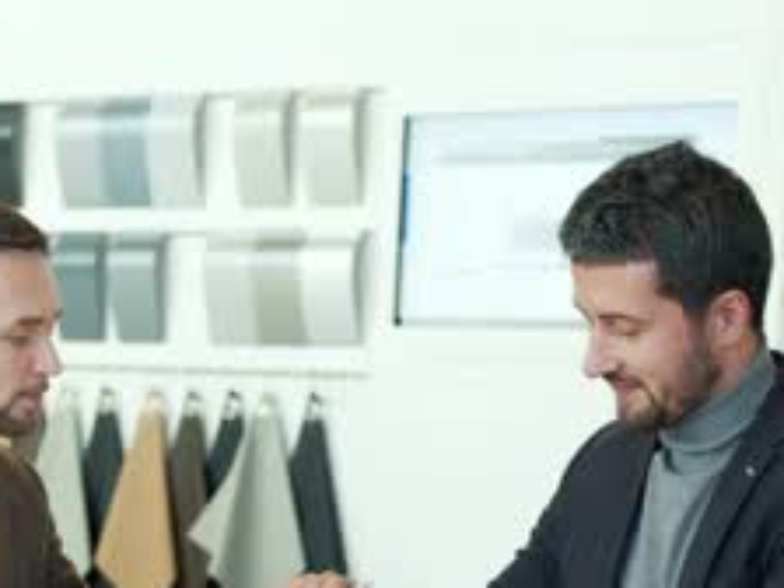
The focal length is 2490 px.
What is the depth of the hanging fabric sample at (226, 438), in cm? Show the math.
Edge pixels: (241, 396), (207, 496)
True size ≈ 24.6 cm
Size in pixels = √((241 - 207)² + (496 - 396)²) = 106 px
Depth = focal length × true size / size in pixels = 2490 × 24.6 / 106 = 577.9 cm
